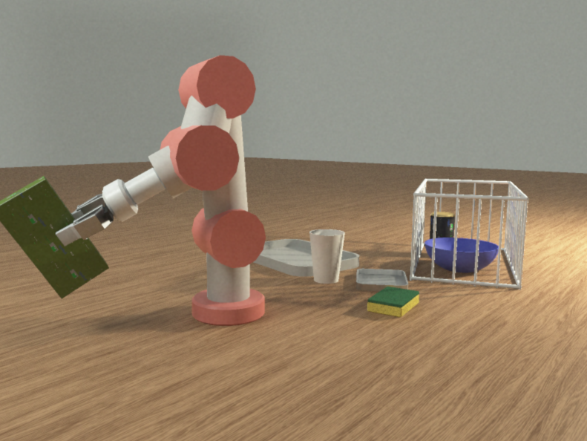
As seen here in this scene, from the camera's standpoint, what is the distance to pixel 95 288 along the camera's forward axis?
3.918 feet

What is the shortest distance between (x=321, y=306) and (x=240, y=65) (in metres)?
0.485

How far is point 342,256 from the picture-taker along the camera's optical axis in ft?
4.864

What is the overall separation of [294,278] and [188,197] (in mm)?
1666

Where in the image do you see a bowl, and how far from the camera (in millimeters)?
(461,257), 1307 millimeters

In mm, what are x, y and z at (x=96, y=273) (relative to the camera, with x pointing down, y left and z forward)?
(88, 327, 903)

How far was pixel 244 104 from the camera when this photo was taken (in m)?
0.928

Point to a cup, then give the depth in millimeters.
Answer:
[326,255], 1231 millimeters

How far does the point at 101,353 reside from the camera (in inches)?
33.35

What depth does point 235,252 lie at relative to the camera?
0.961 m

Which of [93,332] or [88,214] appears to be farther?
[93,332]

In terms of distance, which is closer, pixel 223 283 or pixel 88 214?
pixel 88 214

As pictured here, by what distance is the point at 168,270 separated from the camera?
1.353 m

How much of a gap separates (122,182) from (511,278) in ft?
3.058

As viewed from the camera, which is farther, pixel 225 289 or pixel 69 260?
pixel 225 289

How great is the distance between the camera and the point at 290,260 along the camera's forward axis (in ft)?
4.798

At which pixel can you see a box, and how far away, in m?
(41, 241), 0.855 m

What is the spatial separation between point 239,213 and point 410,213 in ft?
5.032

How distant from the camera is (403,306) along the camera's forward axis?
1.028m

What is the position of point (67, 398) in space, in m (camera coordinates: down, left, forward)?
(0.229, 0.291, 0.703)

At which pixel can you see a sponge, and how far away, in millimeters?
(392,301), 1036 millimeters
